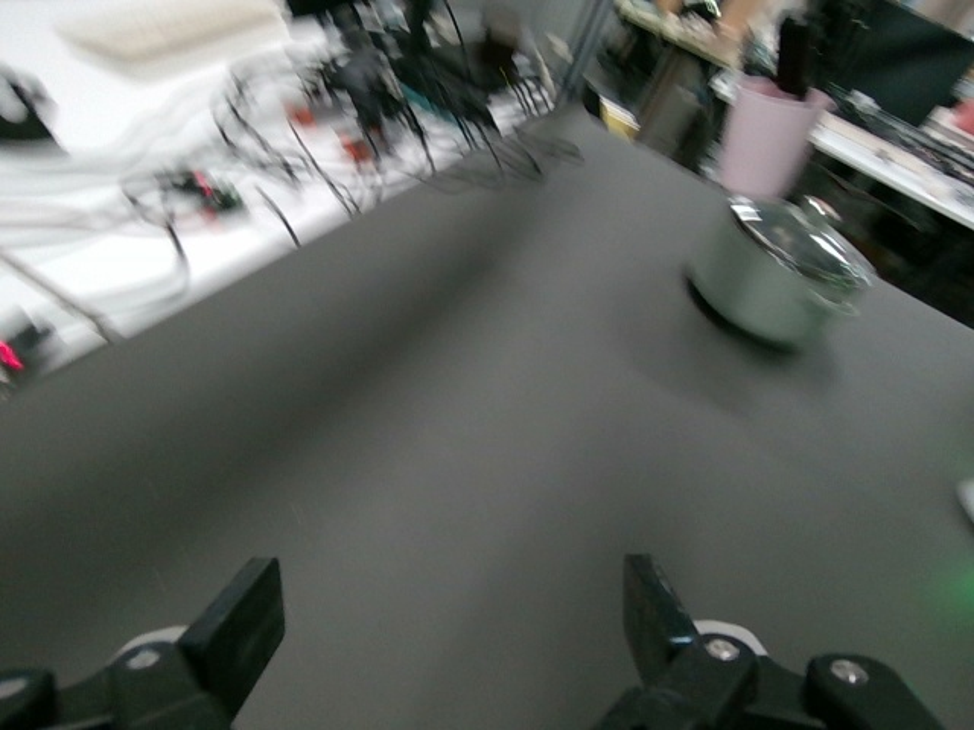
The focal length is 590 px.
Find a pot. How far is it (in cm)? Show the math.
Pixel: (776, 272)
Edges: (746, 331), (821, 213)
Size in the image = √((821 - 746)² + (331 - 213)²) = 140 px
True size ≈ 20.6 cm
Depth = focal length × true size / size in the image = 590 × 20.6 / 140 = 86.8 cm
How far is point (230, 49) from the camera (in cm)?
102.0
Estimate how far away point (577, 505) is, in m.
0.59
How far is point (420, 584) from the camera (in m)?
0.48
